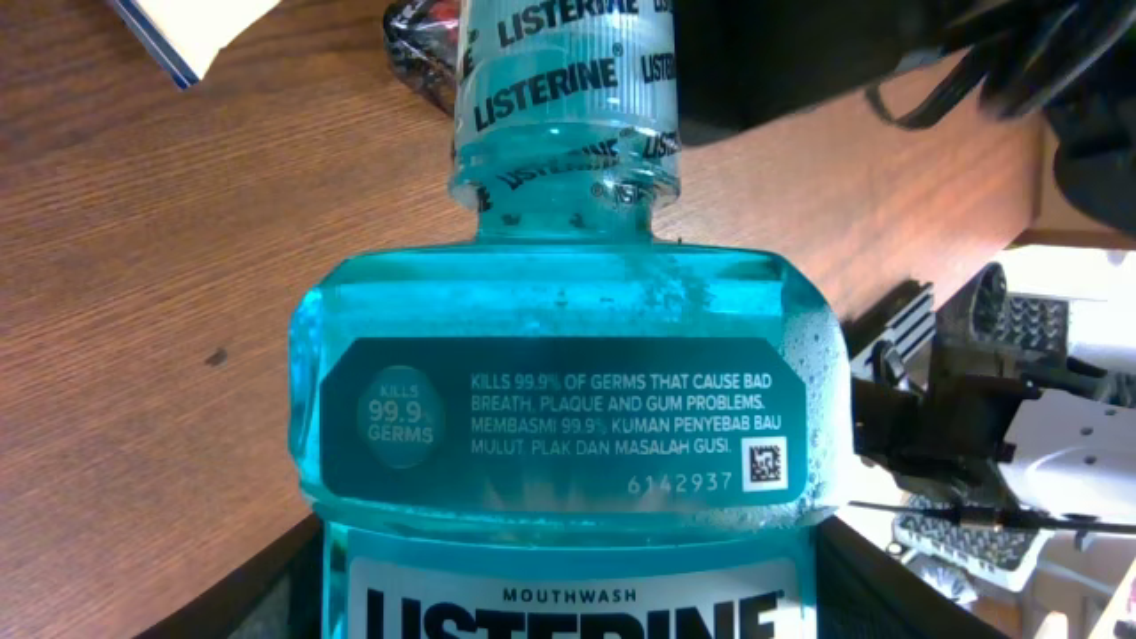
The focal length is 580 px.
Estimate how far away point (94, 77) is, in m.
0.205
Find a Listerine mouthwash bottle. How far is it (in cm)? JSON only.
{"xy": [574, 432], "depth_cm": 6.4}
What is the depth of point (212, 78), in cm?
22.5
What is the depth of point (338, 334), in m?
0.069
